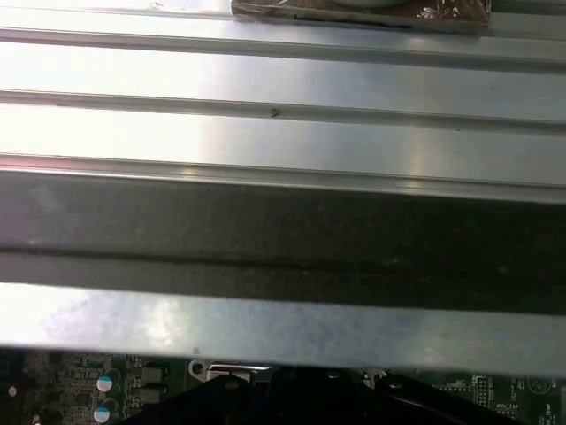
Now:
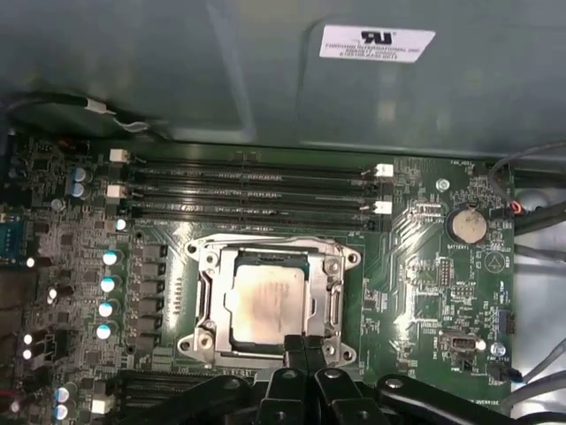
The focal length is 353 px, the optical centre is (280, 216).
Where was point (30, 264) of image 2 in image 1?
[13, 393]
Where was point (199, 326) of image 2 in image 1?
out of view
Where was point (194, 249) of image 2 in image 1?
[199, 367]
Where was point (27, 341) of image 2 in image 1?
out of view
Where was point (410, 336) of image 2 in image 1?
out of view
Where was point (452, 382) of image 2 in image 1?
out of view
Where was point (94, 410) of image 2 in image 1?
out of view
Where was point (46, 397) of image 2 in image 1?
out of view
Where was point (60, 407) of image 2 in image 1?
out of view
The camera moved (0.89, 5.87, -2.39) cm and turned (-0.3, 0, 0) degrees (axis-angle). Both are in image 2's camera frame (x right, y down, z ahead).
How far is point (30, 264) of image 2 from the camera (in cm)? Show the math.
Same point in image 1: (13, 393)
Lens distortion: small
Corrected for the turn = (13, 393) rotated by (0.3, 0, 0) degrees = (14, 391)
Parallax in y = 391 − 264 = 127 px
Pixels from centre = 391 − 216 = 175 px
Depth = (focal length × move down − pixels from centre × move ahead) / parallax = (353 × 5.87 − 175 × (-2.39)) / 127 = (2072.11 − (-418.25)) / 127 = 2490.36 / 127 = 19.6 cm
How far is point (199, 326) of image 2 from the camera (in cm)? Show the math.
Same point in image 1: out of view, so can't triangulate
Estimated depth ≈ 19.9 cm
